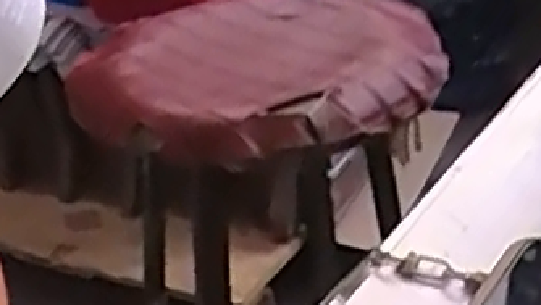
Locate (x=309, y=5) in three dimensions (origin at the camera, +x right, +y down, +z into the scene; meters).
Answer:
(0.039, -0.152, 1.117)

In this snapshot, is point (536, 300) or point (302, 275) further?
point (302, 275)

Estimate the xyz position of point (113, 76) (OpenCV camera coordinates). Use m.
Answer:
(-0.149, -0.072, 1.013)

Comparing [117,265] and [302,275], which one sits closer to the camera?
[302,275]

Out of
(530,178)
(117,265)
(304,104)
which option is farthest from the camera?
(117,265)

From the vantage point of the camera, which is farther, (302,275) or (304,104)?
(302,275)

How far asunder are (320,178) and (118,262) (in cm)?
53.2

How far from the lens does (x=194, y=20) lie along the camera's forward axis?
114.6 centimetres

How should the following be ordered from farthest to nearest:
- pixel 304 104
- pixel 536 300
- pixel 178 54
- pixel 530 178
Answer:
pixel 178 54 → pixel 304 104 → pixel 530 178 → pixel 536 300

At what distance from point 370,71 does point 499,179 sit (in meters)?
0.351

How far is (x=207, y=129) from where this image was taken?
3.011 feet

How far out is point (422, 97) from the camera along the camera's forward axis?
3.204 feet

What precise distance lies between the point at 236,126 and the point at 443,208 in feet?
0.926

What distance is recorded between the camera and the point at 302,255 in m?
1.433

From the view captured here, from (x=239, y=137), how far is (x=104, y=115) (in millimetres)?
167

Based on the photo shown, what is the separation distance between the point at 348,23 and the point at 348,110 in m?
0.162

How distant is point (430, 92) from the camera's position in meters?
0.985

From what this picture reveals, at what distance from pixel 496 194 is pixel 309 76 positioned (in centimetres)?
37.3

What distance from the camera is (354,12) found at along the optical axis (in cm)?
109.1

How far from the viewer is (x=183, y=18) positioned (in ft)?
3.808

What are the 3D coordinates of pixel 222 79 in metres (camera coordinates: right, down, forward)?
(-0.045, -0.067, 0.983)

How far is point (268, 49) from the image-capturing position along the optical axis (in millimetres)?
1066

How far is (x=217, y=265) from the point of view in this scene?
1021mm
